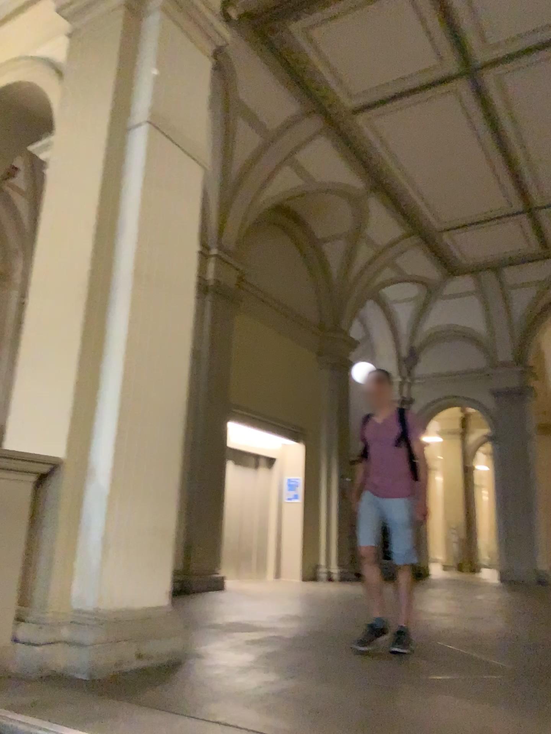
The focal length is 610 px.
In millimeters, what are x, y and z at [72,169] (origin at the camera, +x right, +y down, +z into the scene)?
(-1286, -1229, 3850)

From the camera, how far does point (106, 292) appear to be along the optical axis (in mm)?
3555

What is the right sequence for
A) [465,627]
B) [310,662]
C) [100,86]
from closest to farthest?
[310,662] < [100,86] < [465,627]

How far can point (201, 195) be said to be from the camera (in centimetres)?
426

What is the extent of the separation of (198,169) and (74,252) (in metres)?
1.12

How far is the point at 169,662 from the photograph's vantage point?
3139 mm

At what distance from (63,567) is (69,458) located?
1.79ft

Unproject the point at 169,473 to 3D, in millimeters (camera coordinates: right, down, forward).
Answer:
(-614, 619, 3508)

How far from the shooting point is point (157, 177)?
3.83 meters

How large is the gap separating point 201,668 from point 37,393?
170cm

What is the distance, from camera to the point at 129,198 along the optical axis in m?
3.69

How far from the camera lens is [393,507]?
4.13 m

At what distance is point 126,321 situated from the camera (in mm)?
3518

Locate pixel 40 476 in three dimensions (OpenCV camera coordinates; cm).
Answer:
(-122, 57, 316)

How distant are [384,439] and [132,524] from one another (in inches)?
73.6

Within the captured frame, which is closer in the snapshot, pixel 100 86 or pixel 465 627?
pixel 100 86

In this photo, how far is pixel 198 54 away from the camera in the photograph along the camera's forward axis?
4320 mm

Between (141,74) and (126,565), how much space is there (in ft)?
9.85

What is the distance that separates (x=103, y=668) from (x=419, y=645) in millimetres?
2089

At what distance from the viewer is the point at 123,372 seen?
3.46 meters

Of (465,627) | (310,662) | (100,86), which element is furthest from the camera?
(465,627)

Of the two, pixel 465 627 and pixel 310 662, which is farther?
pixel 465 627
